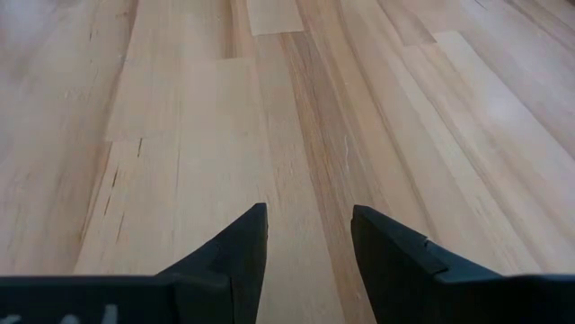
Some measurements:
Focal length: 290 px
the spot at (227, 94) vs the spot at (420, 302) nearer camera ... spot at (420, 302)
depth gap the spot at (216, 86) vs the spot at (73, 179) (inches) ... 1.6
depth reading for the spot at (381, 136) (inches) ... 6.7
sensor-to-spot at (111, 263) distance (inches) ... 5.1
the spot at (305, 196) camera depth (inches) ... 5.8
point-to-point distance the spot at (216, 86)–the spot at (73, 179) (inches) ... 3.8
the spot at (305, 196) distance from the spot at (381, 136) (inches) ... 2.4
the spot at (111, 263) / the spot at (227, 94) distance (inches) ... 4.5
